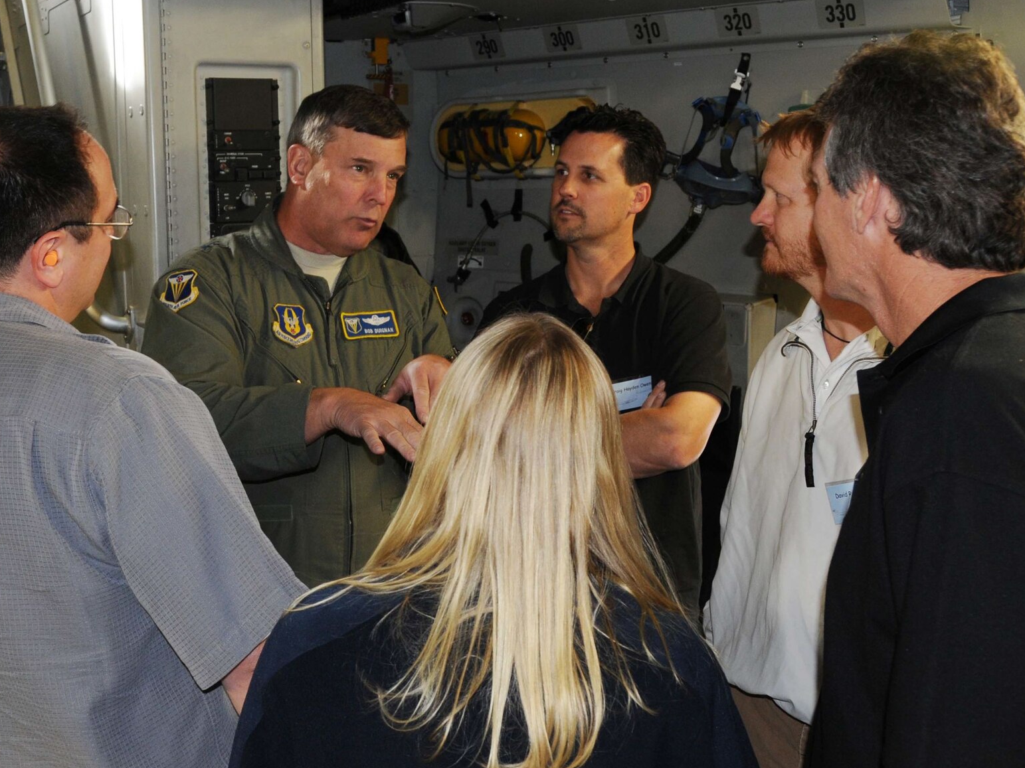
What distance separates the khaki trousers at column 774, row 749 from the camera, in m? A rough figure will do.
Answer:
about 2.54 metres
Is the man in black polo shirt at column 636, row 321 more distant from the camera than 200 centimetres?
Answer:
yes
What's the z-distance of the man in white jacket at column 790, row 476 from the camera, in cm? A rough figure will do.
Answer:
about 245 centimetres
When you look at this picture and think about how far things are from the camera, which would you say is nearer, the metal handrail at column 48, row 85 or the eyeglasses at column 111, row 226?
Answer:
the eyeglasses
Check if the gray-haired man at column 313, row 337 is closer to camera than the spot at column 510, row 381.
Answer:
no
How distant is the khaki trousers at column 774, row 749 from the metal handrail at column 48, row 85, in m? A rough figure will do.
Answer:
about 1.70 metres
